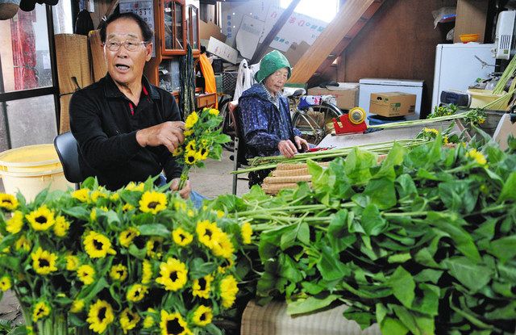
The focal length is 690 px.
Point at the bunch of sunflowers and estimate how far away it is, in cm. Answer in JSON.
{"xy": [200, 140], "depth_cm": 196.9}
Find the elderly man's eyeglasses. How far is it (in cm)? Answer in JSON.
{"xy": [125, 43], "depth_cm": 235.5}
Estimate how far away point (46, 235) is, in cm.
172.3
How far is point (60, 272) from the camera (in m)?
1.721
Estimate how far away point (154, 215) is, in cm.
173.0
